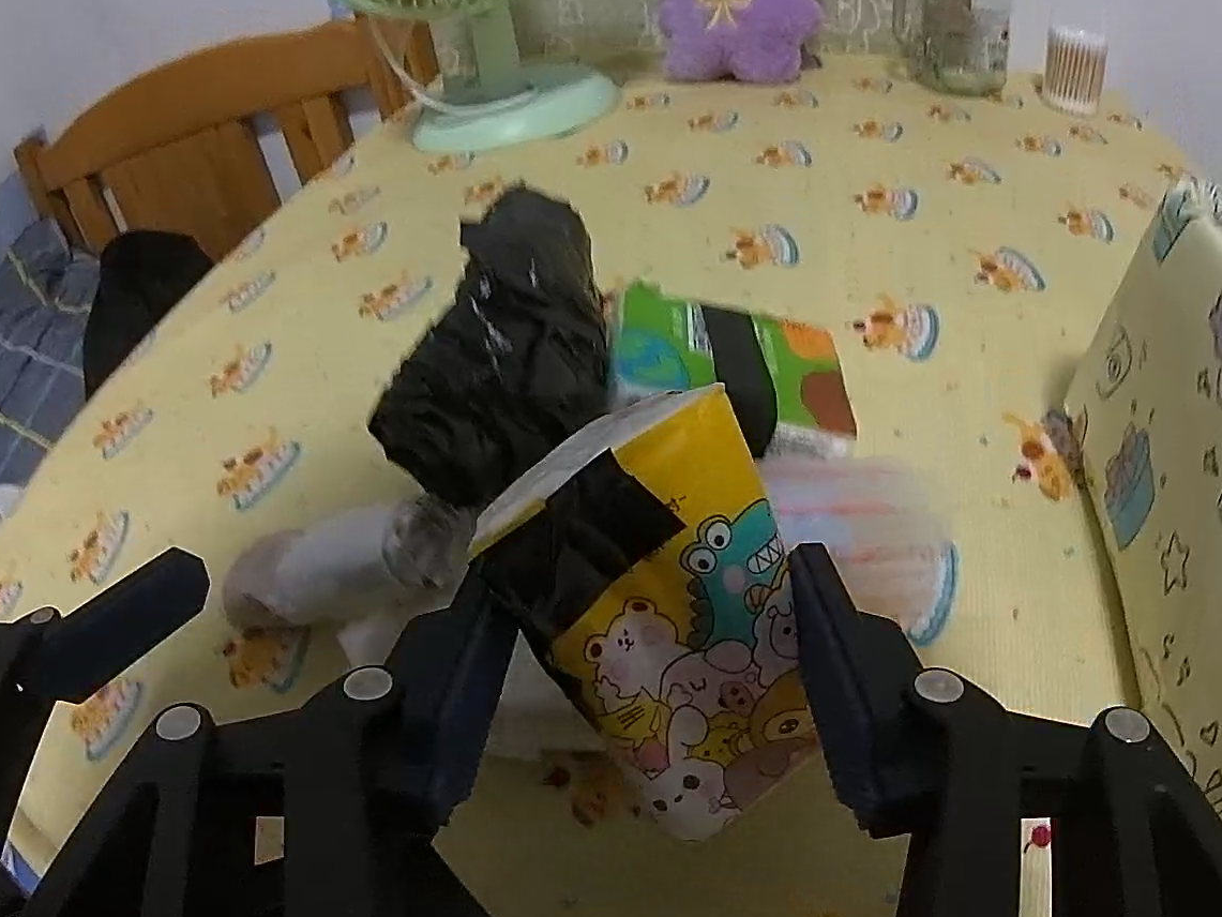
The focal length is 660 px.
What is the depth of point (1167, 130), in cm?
52.1
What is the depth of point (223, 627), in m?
0.174
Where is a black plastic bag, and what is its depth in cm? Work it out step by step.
Position in the image: (511, 372)
Edge pixels: (439, 321), (607, 401)
Apparent span = √((607 − 439)² + (401 − 321)²) = 186 px
True span ≈ 4.7 cm
Distance from the camera = focal length × true span ÷ apparent span = 660 × 4.7 ÷ 186 = 16.7 cm
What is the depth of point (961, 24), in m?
0.431
